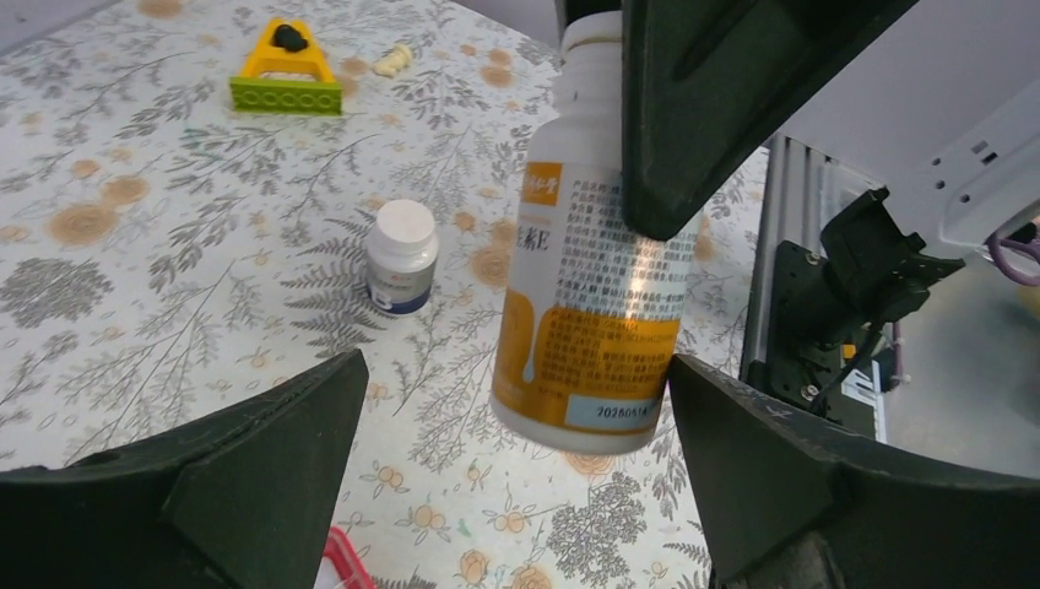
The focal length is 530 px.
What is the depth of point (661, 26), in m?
0.108
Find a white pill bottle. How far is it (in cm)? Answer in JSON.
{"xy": [597, 279], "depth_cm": 12.7}
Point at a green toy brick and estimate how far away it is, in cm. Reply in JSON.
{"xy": [280, 97], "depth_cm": 49.0}
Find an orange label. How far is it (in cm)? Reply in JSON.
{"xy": [543, 172], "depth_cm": 12.9}
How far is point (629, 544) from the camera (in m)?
0.361
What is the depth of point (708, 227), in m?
0.565
